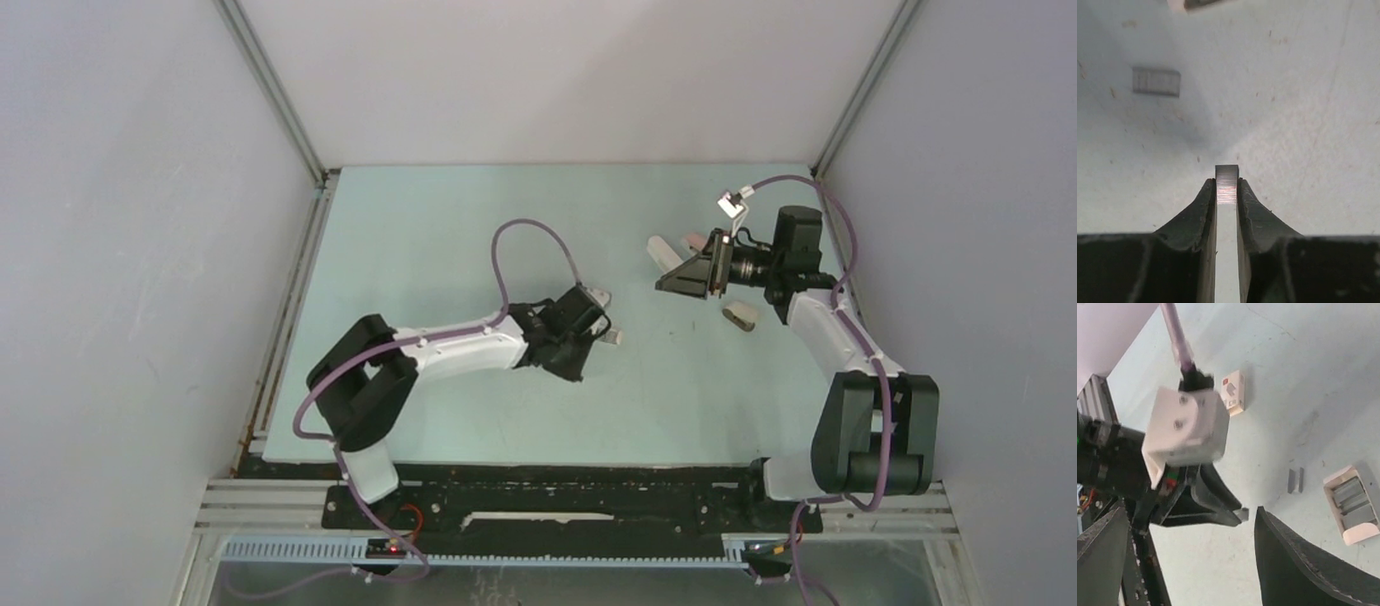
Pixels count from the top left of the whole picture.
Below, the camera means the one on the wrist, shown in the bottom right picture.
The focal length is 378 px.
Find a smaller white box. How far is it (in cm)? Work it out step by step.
Pixel: (1233, 390)
Endpoints: (1232, 372), (1232, 415)
Size in the image = 415 − 372 = 43 px
Physical size ≈ 5.7 cm
Depth = focal length × physical size ÷ size in the image = 378 × 5.7 ÷ 43 = 50.1 cm
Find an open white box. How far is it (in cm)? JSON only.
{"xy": [1354, 503], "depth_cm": 32.3}
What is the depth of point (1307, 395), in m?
0.404
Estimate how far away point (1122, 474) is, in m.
0.297
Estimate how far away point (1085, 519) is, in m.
0.674
